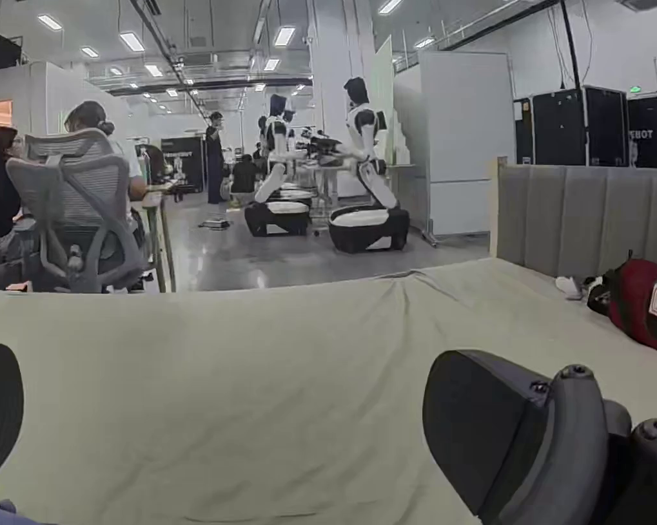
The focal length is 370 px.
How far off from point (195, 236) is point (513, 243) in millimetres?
3654

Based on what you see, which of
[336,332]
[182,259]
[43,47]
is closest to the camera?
[336,332]

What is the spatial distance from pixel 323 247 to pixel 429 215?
1.041m

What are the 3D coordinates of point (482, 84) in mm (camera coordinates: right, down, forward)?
(1571, -1567, 3105)

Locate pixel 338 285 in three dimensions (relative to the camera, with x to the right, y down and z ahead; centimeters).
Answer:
(3.5, 7.5, 120.1)

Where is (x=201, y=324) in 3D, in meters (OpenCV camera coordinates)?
(-0.313, 0.166, 0.897)

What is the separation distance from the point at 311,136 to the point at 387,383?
257.0 cm

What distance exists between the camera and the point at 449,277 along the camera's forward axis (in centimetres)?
123.2

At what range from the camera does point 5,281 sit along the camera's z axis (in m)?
1.226

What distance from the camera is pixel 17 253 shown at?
1.288 metres

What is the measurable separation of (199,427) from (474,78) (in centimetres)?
357.8

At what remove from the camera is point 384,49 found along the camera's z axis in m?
3.533

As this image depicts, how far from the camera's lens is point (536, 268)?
1.182 meters

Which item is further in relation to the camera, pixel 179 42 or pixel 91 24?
pixel 179 42

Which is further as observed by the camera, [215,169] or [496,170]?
[215,169]

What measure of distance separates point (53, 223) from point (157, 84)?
23.317ft

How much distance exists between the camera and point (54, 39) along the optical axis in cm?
509.4

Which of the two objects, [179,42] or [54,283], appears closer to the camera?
[54,283]

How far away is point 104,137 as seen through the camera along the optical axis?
1.067m

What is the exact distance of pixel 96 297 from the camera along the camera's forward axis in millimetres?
988

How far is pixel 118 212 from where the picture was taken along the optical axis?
4.123ft

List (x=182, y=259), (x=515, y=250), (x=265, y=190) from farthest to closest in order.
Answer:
(x=265, y=190) → (x=182, y=259) → (x=515, y=250)

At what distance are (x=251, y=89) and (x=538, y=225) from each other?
24.380ft
